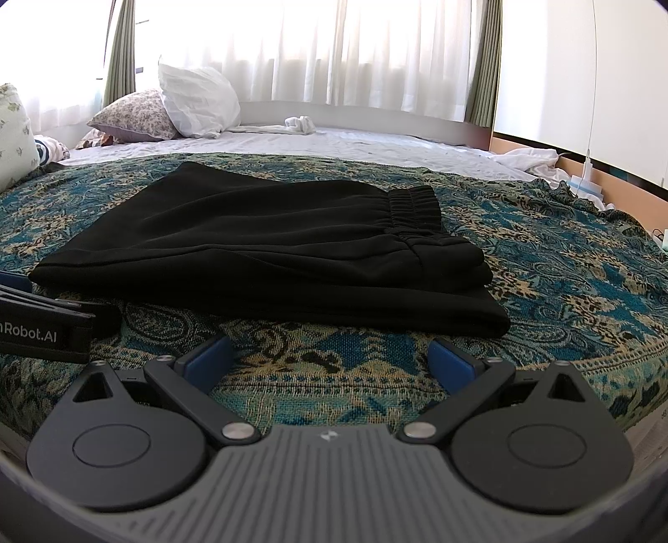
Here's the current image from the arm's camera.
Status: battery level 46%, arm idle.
Work out which of the crumpled white cloth at (530, 161) and point (385, 72) is closer to the camera.
The crumpled white cloth at (530, 161), it seems.
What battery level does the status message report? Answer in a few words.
46%
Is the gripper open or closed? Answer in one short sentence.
The gripper is open, with its two fingers spread apart.
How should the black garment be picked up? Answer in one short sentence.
Pinch its folded layers together and lift slowly so it doesn't unfold.
Please tell me the depth of the small white cloth at (299, 123) as seen from the camera. Report lengths in cm.
I'd estimate 126 cm.
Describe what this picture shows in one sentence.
A gripper with blue-tipped fingers is in front of a folded black garment lying on a patterned blue-green cover on a bed, with pillows and curtained windows behind.
